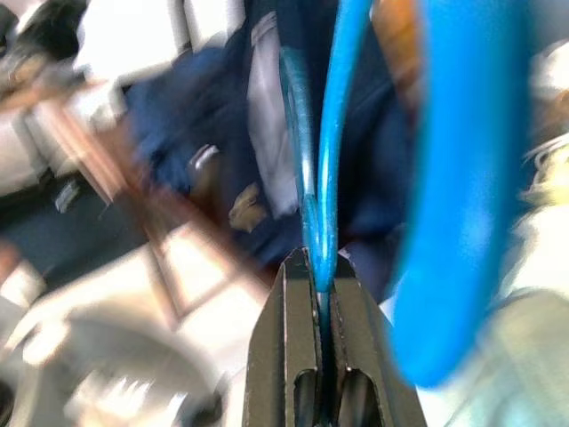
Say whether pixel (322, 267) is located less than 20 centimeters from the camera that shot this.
yep
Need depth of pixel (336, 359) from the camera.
around 6.7 centimeters
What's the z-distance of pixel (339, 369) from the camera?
around 6.6 centimeters
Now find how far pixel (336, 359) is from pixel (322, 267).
around 2.1 centimeters
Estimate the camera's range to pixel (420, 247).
around 6.4 centimeters
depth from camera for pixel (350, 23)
around 7.5 centimeters
